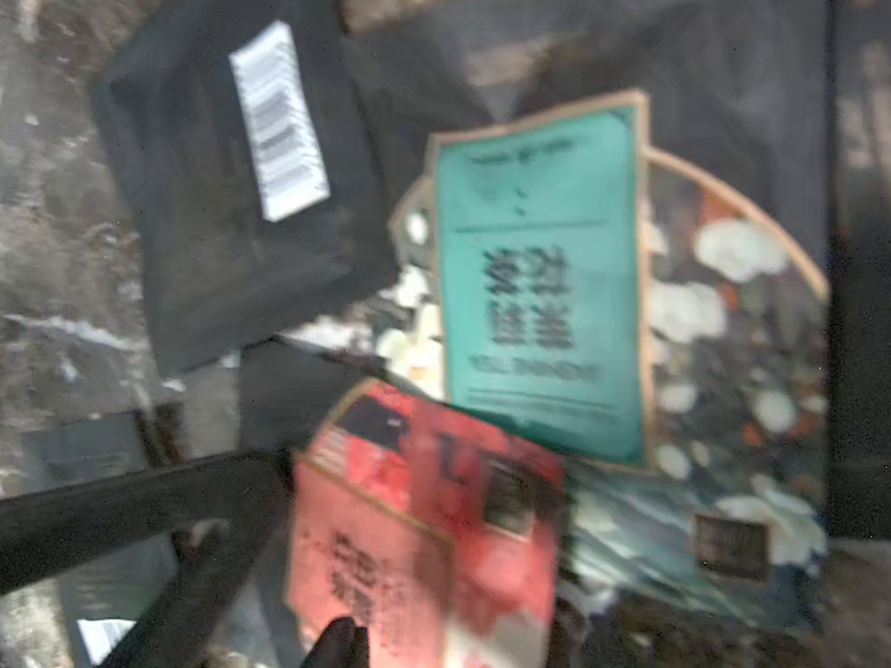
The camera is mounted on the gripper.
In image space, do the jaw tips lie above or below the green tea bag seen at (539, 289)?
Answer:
Below
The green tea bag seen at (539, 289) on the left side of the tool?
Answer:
Nope
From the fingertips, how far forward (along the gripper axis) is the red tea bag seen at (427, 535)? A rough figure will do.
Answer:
17 mm
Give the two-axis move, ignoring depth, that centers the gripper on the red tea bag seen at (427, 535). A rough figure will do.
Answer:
Left by 7 mm, up by 2 mm
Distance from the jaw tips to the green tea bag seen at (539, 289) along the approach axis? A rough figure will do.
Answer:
21 mm
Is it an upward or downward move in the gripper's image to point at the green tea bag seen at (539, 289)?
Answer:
Up
